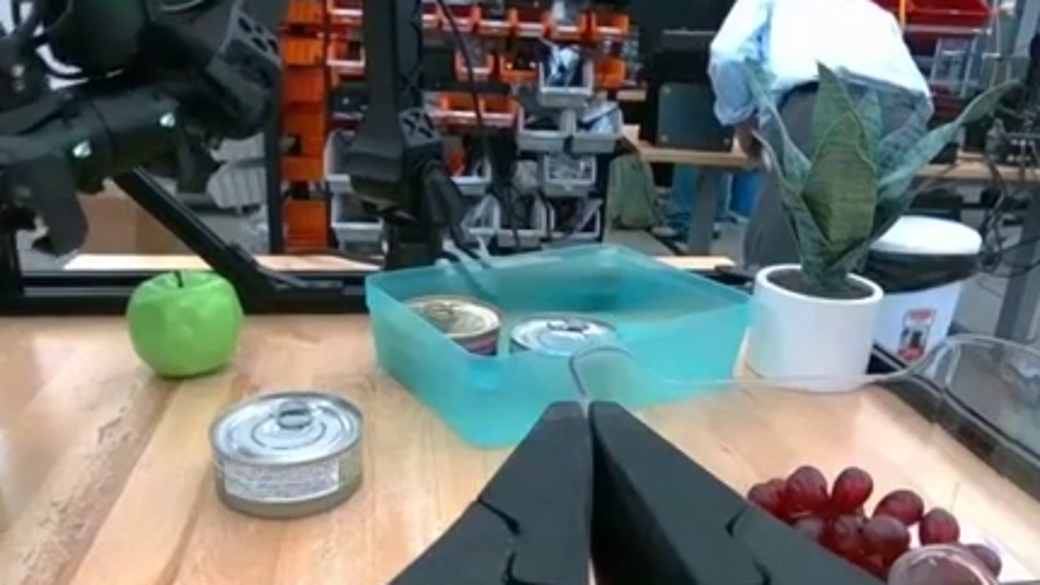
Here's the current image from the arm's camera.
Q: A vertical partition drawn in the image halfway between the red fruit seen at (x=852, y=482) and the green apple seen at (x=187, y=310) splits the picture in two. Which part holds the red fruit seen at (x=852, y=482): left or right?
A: Right.
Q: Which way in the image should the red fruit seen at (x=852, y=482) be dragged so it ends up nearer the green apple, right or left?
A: Left.
